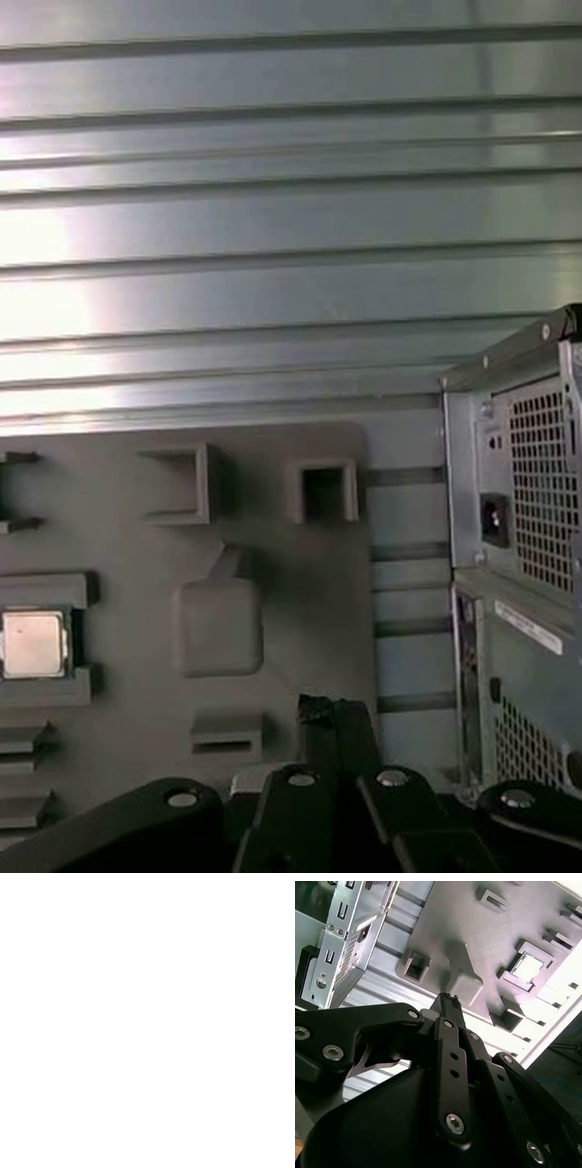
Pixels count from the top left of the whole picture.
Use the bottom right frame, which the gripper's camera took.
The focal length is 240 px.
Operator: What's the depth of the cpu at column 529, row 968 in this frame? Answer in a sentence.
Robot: That's 35.0cm.
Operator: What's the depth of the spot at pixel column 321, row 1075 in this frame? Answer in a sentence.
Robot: That's 6.8cm.
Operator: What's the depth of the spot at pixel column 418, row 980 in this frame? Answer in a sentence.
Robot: That's 33.4cm.
